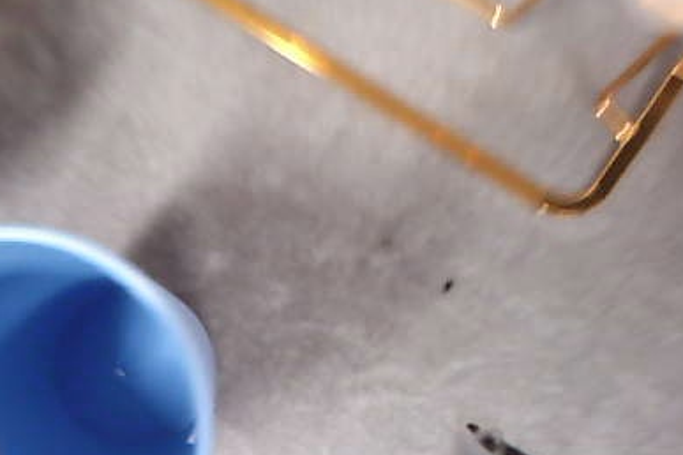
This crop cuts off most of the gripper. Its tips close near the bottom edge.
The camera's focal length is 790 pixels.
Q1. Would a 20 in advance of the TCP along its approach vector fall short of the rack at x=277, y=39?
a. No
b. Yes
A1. a.

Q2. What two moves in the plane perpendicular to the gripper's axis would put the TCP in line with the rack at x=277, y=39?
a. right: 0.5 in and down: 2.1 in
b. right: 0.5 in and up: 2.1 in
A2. b.

